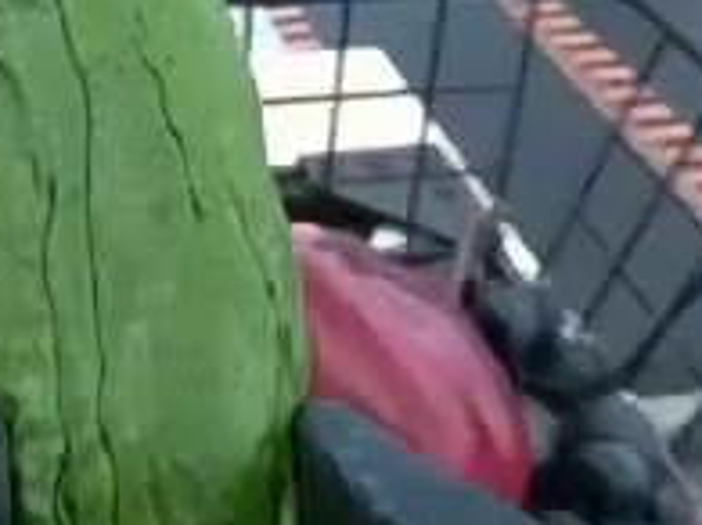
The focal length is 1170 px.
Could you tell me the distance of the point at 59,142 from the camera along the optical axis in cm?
10.3

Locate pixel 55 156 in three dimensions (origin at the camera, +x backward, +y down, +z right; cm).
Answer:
(-10.3, -1.0, -2.6)

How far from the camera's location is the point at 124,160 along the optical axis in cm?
10.4

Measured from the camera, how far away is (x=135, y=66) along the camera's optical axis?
0.11m

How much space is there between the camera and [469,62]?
2.07 m

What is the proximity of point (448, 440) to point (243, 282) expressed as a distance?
0.14 m

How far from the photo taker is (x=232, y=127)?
111 millimetres

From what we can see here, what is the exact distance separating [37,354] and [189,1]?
0.04 m

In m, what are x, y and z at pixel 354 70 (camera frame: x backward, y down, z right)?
(-0.569, -0.091, -0.001)

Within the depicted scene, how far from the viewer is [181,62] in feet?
0.36

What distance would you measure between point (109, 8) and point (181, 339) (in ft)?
0.10

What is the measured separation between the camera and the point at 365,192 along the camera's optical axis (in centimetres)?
46.1

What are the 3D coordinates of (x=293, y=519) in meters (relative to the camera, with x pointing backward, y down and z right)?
(-0.106, 0.023, -0.005)

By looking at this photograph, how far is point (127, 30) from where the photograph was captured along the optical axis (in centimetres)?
10.7

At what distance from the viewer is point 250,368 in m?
0.11
